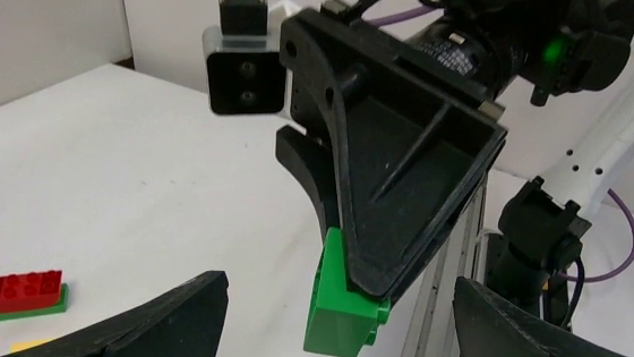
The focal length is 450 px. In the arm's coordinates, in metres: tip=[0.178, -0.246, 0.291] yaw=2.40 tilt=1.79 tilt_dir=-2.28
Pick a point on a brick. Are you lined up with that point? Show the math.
Brick: at (347, 302)
Spot straight below the gripper: (337, 287)
Offset right in the picture ≈ 0.002 m
Offset up in the picture ≈ -0.014 m
Picture right, in the arm's axes = (cos(yaw), sin(yaw)) = (cos(2.40), sin(2.40)) = (-0.737, 0.675)
Picture up, in the arm's axes = (-sin(yaw), cos(yaw)) = (-0.675, -0.737)
Move = offset right · picture right + offset up · picture up = 0.002 · (-0.737, 0.675) + (-0.014) · (-0.675, -0.737) = (0.008, 0.012) m
New position = tip + move = (0.178, -0.246) + (0.008, 0.012) = (0.186, -0.234) m
Distance to move = √(0.008² + 0.012²) = 0.014 m
Lined up (within 0.02 m)? 0.014 < 0.02, so yes
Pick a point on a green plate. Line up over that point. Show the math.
Green plate: at (34, 312)
Spot straight below the gripper: (337, 287)
Offset right in the picture ≈ -0.267 m
Offset up in the picture ≈ 0.182 m, ignoring height (the point only appears below the landing spot because of the viewpoint)
Picture right, in the arm's axes = (cos(yaw), sin(yaw)) = (cos(2.40), sin(2.40)) = (-0.737, 0.675)
Picture up, in the arm's axes = (-sin(yaw), cos(yaw)) = (-0.675, -0.737)
Move = offset right · picture right + offset up · picture up = -0.267 · (-0.737, 0.675) + 0.182 · (-0.675, -0.737) = (0.074, -0.314) m
New position = tip + move = (0.178, -0.246) + (0.074, -0.314) = (0.252, -0.560) m
Distance to move = √(0.074² + (-0.314)²) = 0.323 m
Lined up before moving (within 0.02 m)? 0.323 ≥ 0.02, so no
